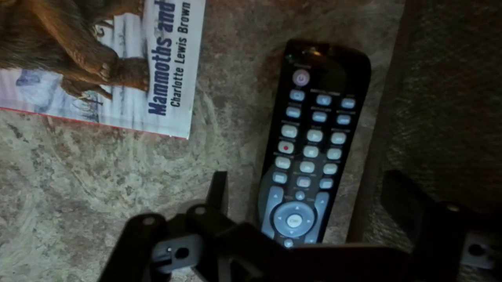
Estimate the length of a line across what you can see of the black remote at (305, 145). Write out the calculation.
Physical span ~ 4.7 cm
Opposite edges: (268, 138), (347, 153)
Span in the image = sqrt((347 - 268)**2 + (153 - 138)**2) = 80 px
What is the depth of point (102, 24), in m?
0.157
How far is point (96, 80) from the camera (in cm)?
16.8
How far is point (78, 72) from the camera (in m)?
0.166
